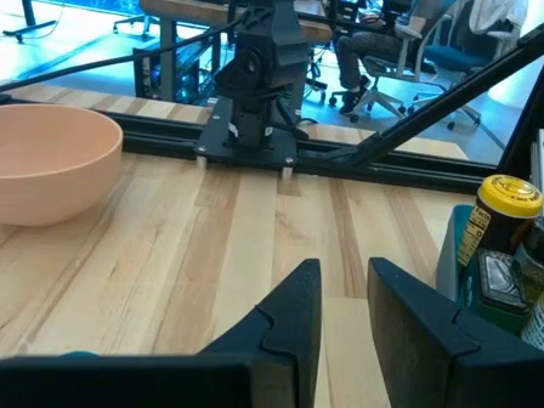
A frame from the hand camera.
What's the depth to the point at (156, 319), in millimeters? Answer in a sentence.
The camera is separated from the point at (156, 319) by 302 mm.

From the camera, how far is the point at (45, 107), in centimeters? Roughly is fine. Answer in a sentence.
From where the picture was taken, the point at (45, 107) is about 42 cm away.

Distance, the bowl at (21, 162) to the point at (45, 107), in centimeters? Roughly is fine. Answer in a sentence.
The distance separating the bowl at (21, 162) and the point at (45, 107) is roughly 6 cm.

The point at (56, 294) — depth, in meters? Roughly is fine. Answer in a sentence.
From where the picture was taken, the point at (56, 294) is about 0.31 m away.

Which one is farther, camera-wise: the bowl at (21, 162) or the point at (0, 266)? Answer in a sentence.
Measured from the camera, the farther of the bowl at (21, 162) and the point at (0, 266) is the bowl at (21, 162).

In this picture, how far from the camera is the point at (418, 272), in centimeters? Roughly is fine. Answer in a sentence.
In this image, the depth of the point at (418, 272) is roughly 37 cm.

